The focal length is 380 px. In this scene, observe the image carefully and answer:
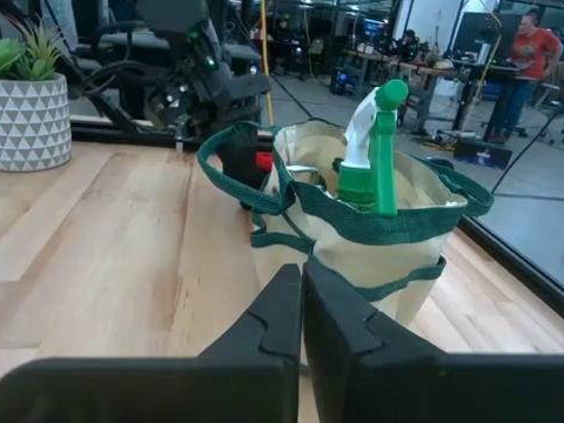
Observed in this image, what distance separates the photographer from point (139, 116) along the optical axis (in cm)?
114.5

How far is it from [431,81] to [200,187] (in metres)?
5.152

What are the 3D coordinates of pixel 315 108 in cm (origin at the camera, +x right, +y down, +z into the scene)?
(46.2, -144.3, 537.8)

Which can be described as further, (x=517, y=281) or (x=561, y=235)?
(x=561, y=235)

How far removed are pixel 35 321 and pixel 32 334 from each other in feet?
0.044

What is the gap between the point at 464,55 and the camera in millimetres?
4310

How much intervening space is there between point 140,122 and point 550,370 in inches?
32.11

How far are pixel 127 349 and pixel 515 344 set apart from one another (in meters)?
0.338

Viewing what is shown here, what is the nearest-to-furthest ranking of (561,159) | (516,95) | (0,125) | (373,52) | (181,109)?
(181,109), (0,125), (516,95), (561,159), (373,52)

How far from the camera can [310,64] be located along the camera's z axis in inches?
234.69

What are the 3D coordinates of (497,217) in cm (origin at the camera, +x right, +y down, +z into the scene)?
(161.0, 4.8, 289.9)

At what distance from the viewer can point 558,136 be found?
18.963 ft

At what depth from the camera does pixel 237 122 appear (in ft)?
1.376

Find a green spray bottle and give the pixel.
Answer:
(375,149)

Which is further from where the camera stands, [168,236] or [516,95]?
[516,95]

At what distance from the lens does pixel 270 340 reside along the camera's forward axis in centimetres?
6.2

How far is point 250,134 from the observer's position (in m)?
0.437

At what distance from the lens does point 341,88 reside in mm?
6049
